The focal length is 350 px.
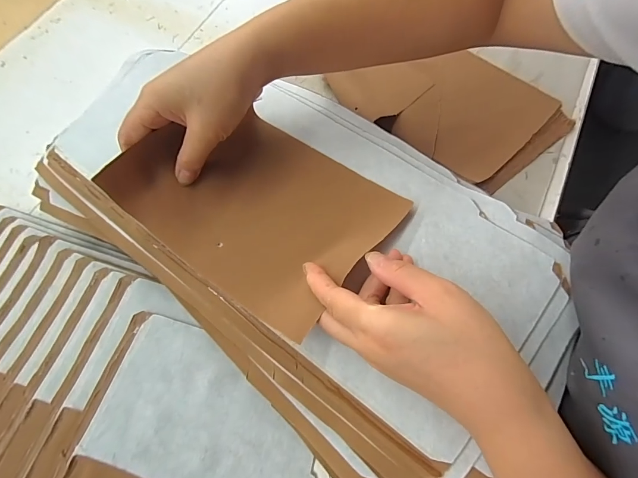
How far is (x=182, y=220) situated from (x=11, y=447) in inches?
7.91

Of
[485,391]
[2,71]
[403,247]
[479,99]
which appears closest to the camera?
[485,391]

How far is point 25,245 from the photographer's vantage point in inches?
12.51

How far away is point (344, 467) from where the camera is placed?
0.24 meters

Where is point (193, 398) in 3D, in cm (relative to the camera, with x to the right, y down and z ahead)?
(-9.6, 12.3, 27.1)

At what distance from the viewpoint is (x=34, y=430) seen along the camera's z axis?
0.26 m

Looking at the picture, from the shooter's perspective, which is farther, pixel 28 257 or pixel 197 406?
pixel 28 257

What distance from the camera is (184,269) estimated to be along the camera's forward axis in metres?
0.27

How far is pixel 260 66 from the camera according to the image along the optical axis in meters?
0.24

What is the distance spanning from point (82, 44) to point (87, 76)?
0.191 ft

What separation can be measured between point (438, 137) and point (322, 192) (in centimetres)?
14.9

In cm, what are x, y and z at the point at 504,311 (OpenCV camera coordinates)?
(12.8, 5.0, 24.2)

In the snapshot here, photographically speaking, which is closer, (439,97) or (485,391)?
(485,391)

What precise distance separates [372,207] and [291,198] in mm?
65

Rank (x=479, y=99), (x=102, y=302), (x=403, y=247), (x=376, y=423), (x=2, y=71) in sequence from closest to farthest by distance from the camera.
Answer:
(x=376, y=423), (x=403, y=247), (x=102, y=302), (x=479, y=99), (x=2, y=71)

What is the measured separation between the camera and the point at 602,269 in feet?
0.63

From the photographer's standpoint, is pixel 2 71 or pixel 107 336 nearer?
pixel 107 336

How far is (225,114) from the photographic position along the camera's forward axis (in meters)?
0.24

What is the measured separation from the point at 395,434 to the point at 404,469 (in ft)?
0.07

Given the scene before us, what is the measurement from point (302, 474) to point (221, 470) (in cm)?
5.8

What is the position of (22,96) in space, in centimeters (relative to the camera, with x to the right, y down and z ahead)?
(-33.5, -16.2, 39.7)

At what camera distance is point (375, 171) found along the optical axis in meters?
0.29

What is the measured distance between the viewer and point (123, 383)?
0.27m
